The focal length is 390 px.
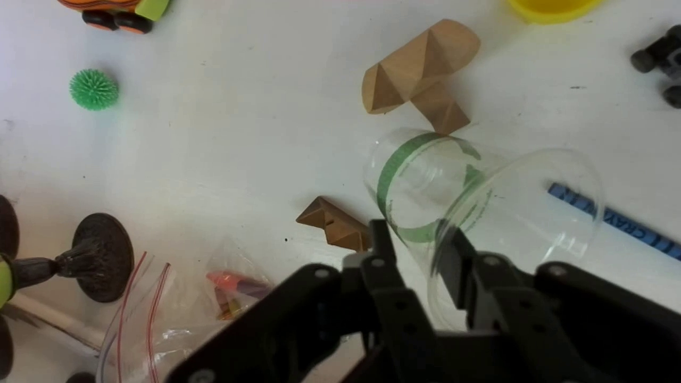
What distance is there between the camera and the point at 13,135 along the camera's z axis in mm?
474

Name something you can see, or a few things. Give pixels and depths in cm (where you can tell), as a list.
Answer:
- counter (239, 159): 33.5 cm
- crayon (632, 226): 21.8 cm
- cup (471, 197)

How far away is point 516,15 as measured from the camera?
0.24 meters

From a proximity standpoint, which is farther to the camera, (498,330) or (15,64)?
(15,64)

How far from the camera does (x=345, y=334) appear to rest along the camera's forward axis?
0.407 feet

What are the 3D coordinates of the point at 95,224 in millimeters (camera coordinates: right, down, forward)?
(-262, 32, 413)

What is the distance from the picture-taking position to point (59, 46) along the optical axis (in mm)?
428

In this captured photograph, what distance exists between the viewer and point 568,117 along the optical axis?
9.16 inches

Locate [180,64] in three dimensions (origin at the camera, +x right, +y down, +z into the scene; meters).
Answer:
(-0.148, -0.119, 0.357)

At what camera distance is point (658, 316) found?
99 mm

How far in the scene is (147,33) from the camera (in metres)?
0.37

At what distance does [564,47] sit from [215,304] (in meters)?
0.31

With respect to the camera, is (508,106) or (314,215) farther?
(314,215)

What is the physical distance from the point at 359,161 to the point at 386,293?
0.626ft

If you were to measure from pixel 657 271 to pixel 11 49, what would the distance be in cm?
65.6

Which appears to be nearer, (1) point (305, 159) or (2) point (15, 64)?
(1) point (305, 159)

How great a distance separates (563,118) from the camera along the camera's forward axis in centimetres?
23.4

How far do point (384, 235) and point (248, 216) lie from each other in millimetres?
206
